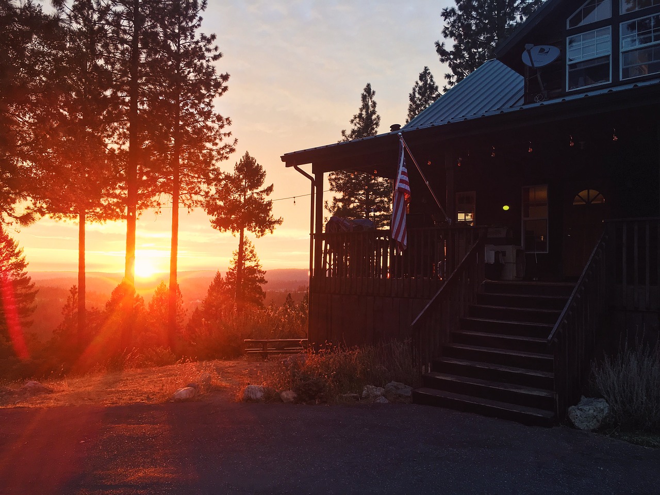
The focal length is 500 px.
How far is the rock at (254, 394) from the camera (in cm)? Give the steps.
Opposite edges: (243, 393), (265, 393)
Real span ≈ 34.3 cm
Apparent span = 265 − 243 = 22 px
Depth = focal length × real span ÷ apparent span = 500 × 34.3 ÷ 22 = 779.5 cm
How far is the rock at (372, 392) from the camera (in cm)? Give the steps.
Opposite edges: (362, 392), (384, 392)
Real span ≈ 34.2 cm
Apparent span = 384 − 362 = 22 px
Depth = focal length × real span ÷ apparent span = 500 × 34.2 ÷ 22 = 777.3 cm
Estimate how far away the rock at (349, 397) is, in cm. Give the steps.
Opposite edges: (340, 397), (360, 397)
Real span ≈ 29.6 cm
Apparent span = 360 − 340 = 20 px
Depth = focal length × real span ÷ apparent span = 500 × 29.6 ÷ 20 = 740.0 cm
